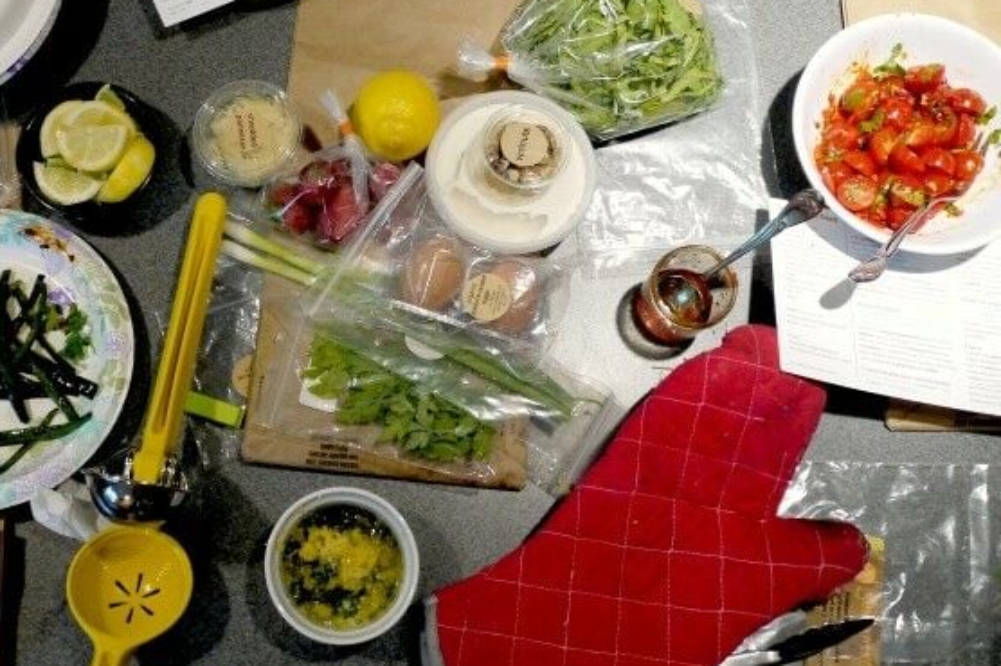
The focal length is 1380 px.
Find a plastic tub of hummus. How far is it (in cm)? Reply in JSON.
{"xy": [510, 171], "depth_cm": 99.5}
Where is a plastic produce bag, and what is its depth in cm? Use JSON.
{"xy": [611, 44], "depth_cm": 103.7}
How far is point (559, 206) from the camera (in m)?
1.031
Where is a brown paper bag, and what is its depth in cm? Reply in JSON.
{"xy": [339, 450], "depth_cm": 102.5}
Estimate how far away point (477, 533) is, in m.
1.022
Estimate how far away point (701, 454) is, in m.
1.002
